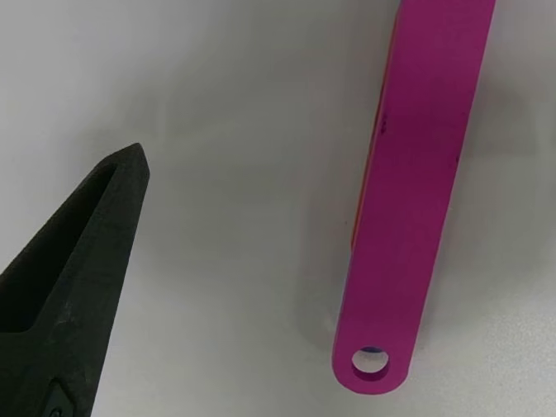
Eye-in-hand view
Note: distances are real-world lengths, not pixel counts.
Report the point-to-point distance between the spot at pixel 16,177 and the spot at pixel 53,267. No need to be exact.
About 66 millimeters
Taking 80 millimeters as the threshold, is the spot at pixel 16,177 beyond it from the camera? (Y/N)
Y
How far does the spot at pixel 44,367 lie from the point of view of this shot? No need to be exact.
About 76 millimeters
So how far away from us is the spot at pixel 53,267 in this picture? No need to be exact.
About 90 millimeters
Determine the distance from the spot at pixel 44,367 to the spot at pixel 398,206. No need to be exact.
About 78 millimeters
